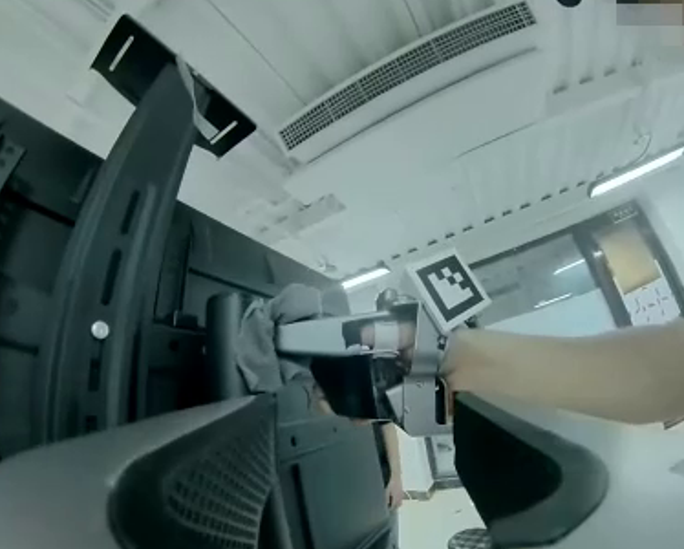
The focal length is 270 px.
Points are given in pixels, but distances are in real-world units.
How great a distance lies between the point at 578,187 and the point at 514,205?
874 mm

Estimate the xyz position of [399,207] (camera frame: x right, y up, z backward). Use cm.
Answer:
(55.9, 65.4, -261.0)

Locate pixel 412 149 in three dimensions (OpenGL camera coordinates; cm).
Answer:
(40.8, 73.9, -150.0)

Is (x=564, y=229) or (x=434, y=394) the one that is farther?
(x=564, y=229)

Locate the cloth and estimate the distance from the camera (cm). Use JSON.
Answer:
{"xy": [264, 357], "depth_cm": 21.7}

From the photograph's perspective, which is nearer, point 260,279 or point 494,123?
point 260,279

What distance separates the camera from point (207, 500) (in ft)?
0.176

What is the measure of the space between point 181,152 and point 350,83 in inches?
47.50

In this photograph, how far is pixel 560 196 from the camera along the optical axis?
265.6cm

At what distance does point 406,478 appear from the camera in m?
2.901

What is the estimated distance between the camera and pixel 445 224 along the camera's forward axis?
3.020 meters

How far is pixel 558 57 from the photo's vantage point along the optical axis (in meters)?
1.169

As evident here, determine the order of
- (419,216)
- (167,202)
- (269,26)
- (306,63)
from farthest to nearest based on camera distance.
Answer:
(419,216) > (306,63) > (269,26) > (167,202)

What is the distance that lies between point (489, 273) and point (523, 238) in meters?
0.644

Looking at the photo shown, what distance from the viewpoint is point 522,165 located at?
7.089 feet

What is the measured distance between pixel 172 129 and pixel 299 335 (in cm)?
26.5

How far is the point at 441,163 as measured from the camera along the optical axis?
5.393 feet

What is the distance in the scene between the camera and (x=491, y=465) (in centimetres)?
6.3
